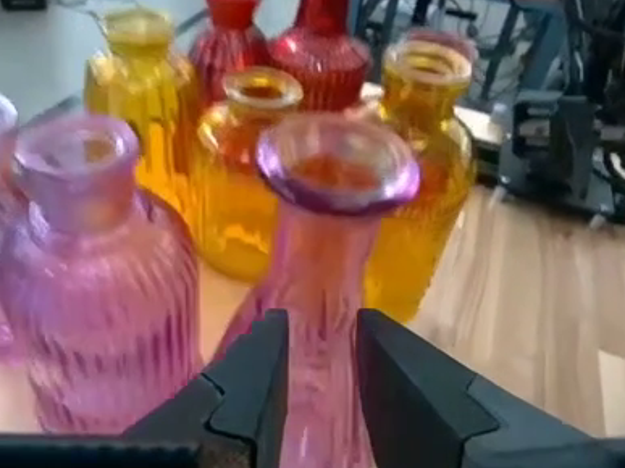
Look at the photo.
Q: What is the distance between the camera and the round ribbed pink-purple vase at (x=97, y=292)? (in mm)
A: 136
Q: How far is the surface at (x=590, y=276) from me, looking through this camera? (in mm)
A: 540
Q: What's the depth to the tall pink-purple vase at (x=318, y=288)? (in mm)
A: 120
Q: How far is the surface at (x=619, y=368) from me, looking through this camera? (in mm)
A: 454
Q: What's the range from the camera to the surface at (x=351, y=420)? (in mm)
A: 141
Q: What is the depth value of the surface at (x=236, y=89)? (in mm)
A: 232
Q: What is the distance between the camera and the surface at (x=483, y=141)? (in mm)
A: 684
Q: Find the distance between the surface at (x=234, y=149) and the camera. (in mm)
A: 233
